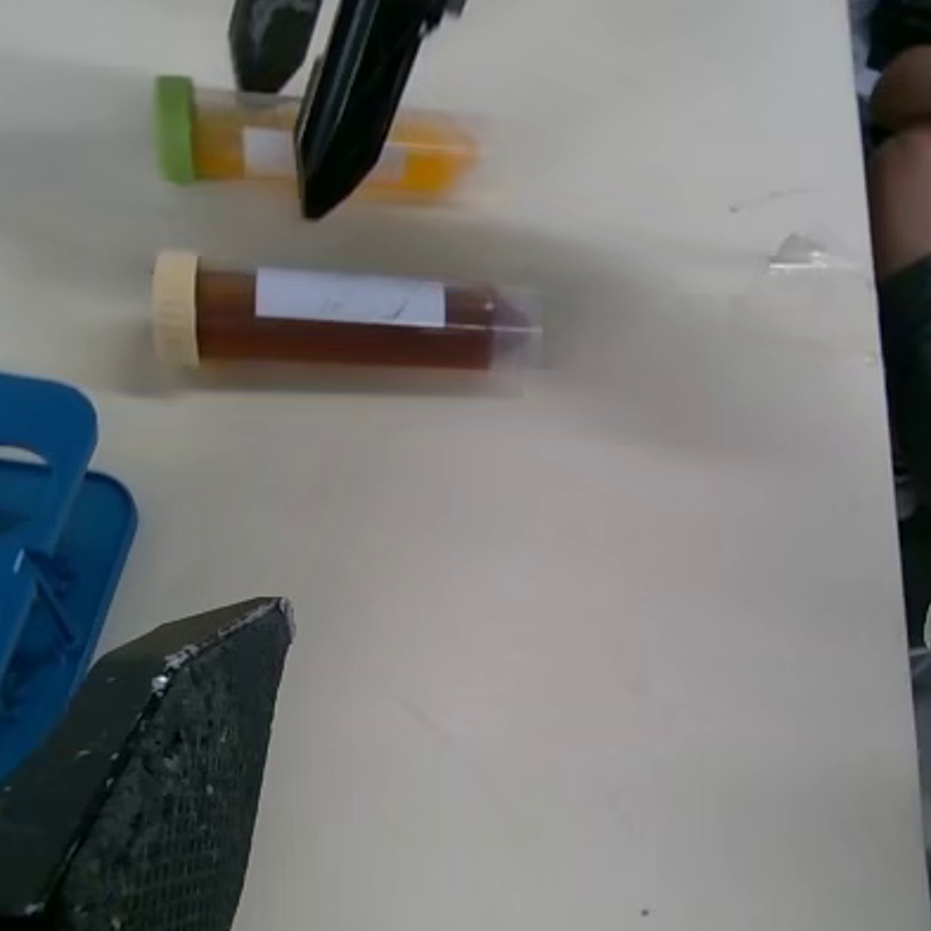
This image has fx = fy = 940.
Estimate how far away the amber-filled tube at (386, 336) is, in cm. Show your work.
Physical size: about 12.4 cm
Endpoints: (152, 310), (536, 353)
Size in pixels = sqrt((536 - 152)^2 + (353 - 310)^2) = 386 px
Depth = focal length * physical size / size in pixels = 940 * 12.4 / 386 = 30.2 cm
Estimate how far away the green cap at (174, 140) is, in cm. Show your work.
Physical size: about 3.6 cm
Endpoints: (173, 76), (176, 183)
Size in pixels = sqrt((176 - 173)^2 + (183 - 76)^2) = 107 px
Depth = focal length * physical size / size in pixels = 940 * 3.6 / 107 = 31.6 cm
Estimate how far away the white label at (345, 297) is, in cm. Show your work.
Physical size: about 5.7 cm
Endpoints: (255, 291), (445, 304)
Size in pixels = sqrt((445 - 255)^2 + (304 - 291)^2) = 190 px
Depth = focal length * physical size / size in pixels = 940 * 5.7 / 190 = 28.2 cm
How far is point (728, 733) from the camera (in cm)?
25.6
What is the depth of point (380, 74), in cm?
27.8
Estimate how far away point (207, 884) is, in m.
0.076
